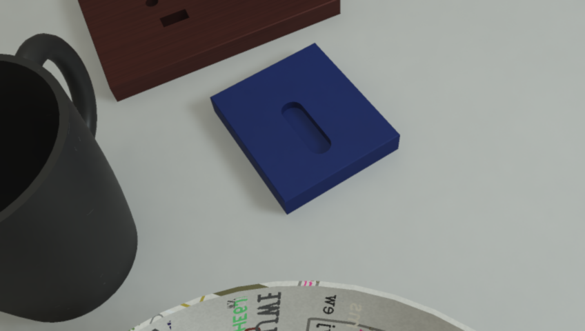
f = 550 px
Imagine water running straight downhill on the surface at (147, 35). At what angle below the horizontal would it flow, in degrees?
0
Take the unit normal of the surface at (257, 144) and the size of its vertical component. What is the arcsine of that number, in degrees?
90
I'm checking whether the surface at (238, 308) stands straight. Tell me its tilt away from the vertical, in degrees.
25
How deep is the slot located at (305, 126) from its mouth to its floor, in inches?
0.2
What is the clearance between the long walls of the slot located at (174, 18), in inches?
0.3
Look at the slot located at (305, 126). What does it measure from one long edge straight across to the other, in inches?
0.4
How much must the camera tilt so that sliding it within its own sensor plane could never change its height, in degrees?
32
